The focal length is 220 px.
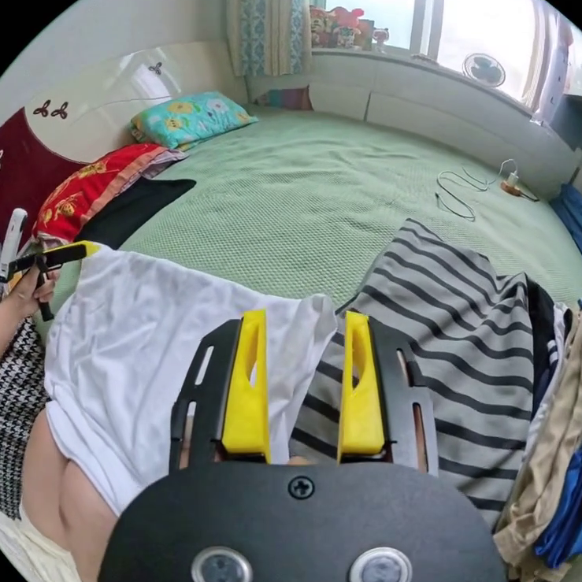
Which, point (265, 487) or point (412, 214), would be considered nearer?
point (265, 487)

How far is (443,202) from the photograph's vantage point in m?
0.442

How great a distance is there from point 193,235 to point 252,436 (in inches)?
14.77

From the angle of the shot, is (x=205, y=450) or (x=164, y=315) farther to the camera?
(x=164, y=315)

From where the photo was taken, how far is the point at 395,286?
0.760 feet

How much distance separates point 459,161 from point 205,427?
45.29 inches

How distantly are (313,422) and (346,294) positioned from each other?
155 millimetres

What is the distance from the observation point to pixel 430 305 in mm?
215

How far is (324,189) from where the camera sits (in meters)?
0.442

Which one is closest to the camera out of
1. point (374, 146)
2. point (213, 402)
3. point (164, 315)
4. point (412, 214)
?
point (213, 402)

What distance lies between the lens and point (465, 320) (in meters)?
0.207

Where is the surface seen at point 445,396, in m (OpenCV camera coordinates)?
(0.143, 0.094, 0.156)

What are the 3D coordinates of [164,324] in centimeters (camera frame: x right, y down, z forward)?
(-17.4, 4.0, 27.2)

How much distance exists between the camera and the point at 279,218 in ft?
1.234

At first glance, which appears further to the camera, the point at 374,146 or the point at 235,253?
the point at 374,146

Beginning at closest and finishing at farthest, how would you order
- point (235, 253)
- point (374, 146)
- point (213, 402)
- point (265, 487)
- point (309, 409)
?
point (265, 487)
point (213, 402)
point (309, 409)
point (235, 253)
point (374, 146)

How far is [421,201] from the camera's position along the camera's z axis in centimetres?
43.7

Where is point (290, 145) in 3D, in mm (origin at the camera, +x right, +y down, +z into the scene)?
(-11, -486, 655)

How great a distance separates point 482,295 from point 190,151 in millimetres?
979

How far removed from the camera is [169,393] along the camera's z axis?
216 millimetres

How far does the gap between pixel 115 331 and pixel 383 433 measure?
14.61 inches

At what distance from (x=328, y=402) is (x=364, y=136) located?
998 millimetres

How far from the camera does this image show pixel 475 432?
0.127 metres
